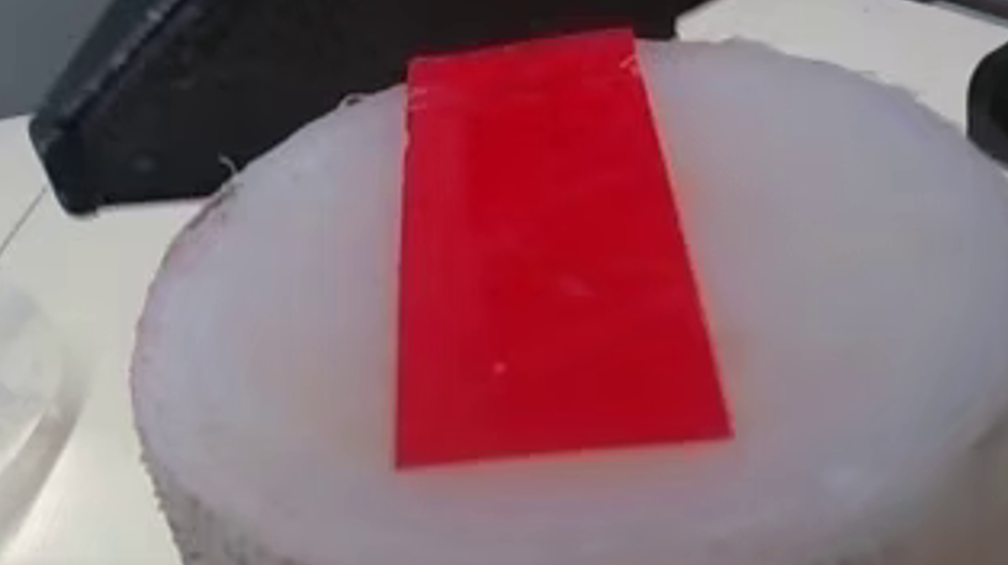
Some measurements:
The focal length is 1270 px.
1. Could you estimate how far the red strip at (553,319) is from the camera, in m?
That's 0.056 m.
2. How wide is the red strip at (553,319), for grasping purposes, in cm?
1.3 cm
